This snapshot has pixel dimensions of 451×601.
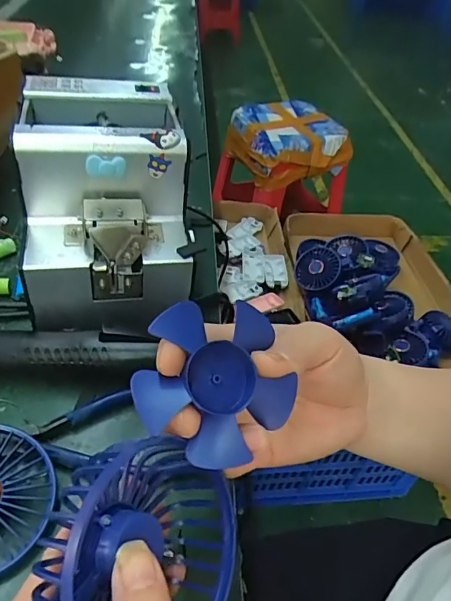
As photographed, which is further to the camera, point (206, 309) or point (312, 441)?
point (206, 309)

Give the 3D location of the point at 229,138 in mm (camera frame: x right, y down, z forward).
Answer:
(11, -480, 1366)

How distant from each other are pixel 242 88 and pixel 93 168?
2.45 m

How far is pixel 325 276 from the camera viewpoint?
32.53 inches

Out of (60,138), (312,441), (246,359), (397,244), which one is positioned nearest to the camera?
(246,359)

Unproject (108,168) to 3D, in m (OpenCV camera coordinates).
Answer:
(-0.085, -0.096, 0.334)

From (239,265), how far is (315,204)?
0.64m

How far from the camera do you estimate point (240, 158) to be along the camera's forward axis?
1331 millimetres

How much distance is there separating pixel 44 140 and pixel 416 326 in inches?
27.60

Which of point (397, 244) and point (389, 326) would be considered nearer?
point (389, 326)

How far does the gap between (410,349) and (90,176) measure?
0.61 meters

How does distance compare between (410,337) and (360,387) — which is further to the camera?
(410,337)

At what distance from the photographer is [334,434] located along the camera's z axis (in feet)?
0.87

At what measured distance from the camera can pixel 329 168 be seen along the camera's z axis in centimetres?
132.2

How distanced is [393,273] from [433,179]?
1434mm

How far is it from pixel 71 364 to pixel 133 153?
0.16 meters

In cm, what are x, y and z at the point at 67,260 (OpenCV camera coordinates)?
(-11.4, -2.9, 32.9)

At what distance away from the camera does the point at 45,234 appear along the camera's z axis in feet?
1.15

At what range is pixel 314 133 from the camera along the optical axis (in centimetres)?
131.7

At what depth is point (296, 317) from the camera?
826 millimetres

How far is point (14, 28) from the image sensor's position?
643mm

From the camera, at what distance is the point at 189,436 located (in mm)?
191

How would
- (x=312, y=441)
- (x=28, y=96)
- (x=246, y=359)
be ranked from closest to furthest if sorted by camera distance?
(x=246, y=359) → (x=312, y=441) → (x=28, y=96)
